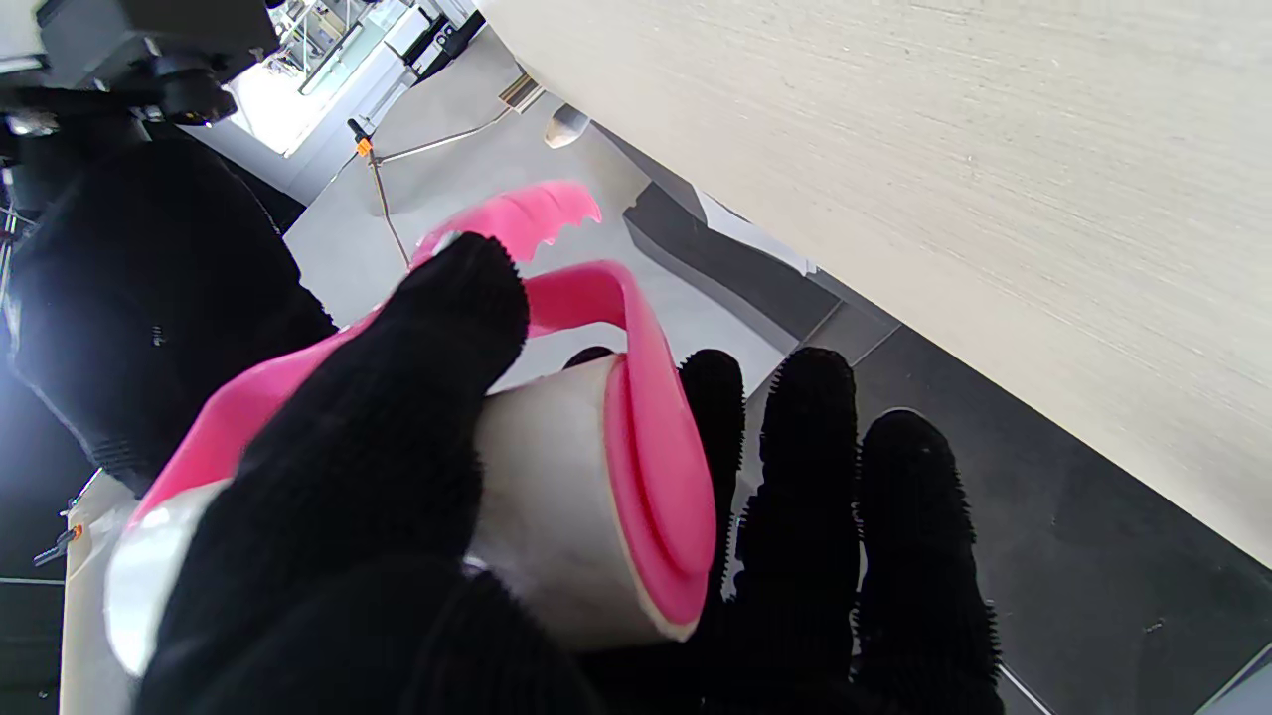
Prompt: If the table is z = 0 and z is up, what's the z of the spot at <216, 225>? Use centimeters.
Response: 23.0 cm

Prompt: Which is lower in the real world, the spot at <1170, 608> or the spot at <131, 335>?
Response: the spot at <1170, 608>

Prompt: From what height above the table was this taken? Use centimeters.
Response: 15.3 cm

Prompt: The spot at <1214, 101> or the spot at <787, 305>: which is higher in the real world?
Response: the spot at <787, 305>

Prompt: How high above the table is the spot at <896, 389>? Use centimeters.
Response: 2.8 cm

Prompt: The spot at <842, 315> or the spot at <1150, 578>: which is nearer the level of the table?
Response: the spot at <842, 315>

